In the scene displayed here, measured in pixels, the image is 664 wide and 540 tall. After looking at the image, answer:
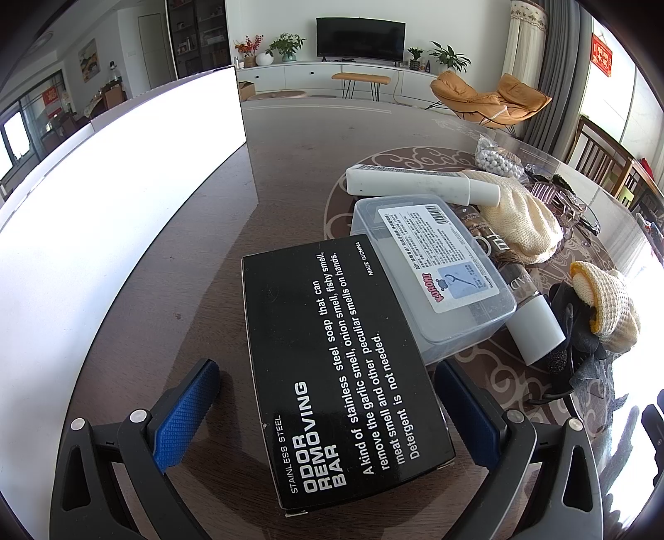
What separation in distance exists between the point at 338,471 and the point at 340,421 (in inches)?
0.63

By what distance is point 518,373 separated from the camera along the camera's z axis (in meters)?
0.10

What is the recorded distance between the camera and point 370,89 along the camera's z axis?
184.0 centimetres

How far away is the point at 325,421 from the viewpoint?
70mm

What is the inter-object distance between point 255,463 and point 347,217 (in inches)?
6.10

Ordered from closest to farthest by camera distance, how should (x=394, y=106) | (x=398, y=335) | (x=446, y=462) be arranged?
1. (x=446, y=462)
2. (x=398, y=335)
3. (x=394, y=106)

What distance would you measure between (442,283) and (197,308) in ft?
0.41

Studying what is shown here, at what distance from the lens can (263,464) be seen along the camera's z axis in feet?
0.28

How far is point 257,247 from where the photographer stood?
0.508ft

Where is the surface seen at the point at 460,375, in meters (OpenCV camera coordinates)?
(0.052, 0.034, 0.085)

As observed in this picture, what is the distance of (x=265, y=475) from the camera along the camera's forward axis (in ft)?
0.27

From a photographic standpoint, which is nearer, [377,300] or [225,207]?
[377,300]

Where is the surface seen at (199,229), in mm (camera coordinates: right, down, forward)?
(-92, -43, 167)

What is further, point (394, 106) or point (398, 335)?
point (394, 106)

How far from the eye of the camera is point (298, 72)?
191.3cm

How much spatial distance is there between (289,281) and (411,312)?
1.93 inches

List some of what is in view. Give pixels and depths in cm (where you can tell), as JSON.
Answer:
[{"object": "white container", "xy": [116, 216], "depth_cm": 12.0}, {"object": "white tube", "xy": [419, 185], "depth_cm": 14.1}, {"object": "white bottle", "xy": [535, 327], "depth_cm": 9.3}, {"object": "clear plastic box", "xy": [431, 273]}]

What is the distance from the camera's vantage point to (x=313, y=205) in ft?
0.58
